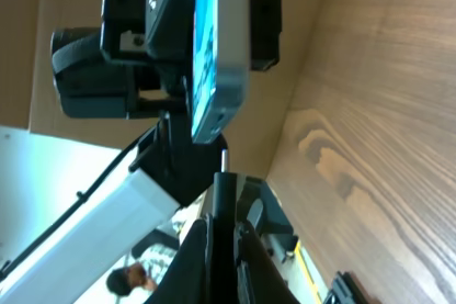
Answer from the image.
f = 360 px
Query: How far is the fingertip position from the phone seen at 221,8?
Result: 5.9 cm
